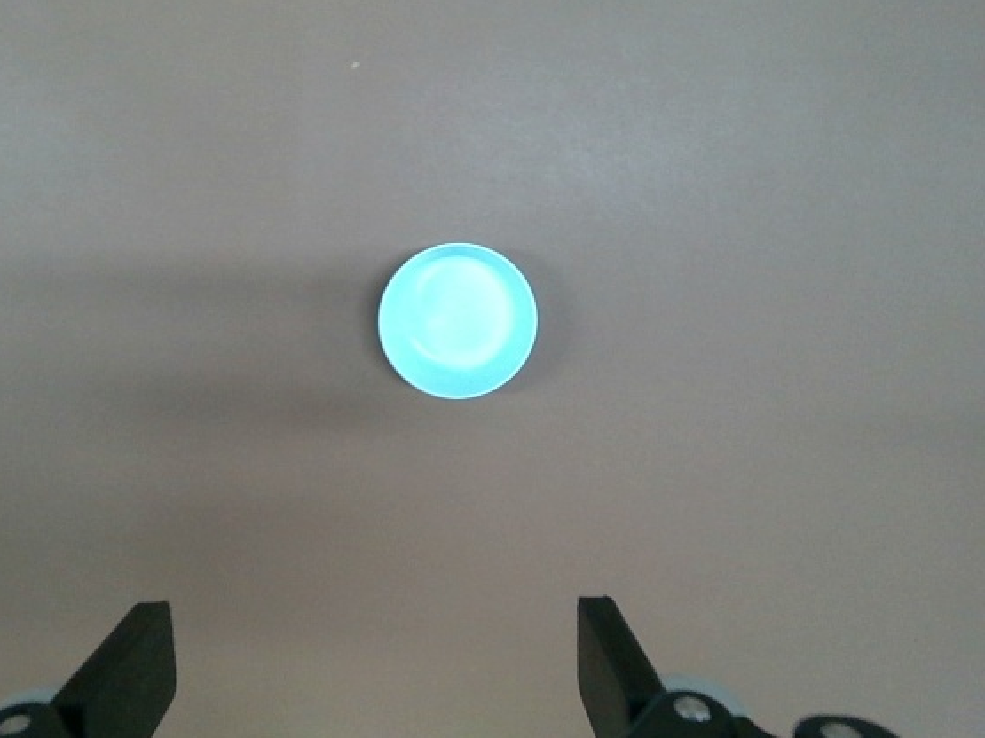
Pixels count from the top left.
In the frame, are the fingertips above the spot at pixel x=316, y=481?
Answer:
No.
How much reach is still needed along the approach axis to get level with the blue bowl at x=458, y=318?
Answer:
About 40.4 centimeters along the axis.
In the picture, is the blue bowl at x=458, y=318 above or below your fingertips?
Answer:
In the picture, the blue bowl at x=458, y=318 is above the fingertips.
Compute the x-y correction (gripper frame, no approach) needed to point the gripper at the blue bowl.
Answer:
Shift 4.5 centimeters to the right and 4.8 centimeters up.
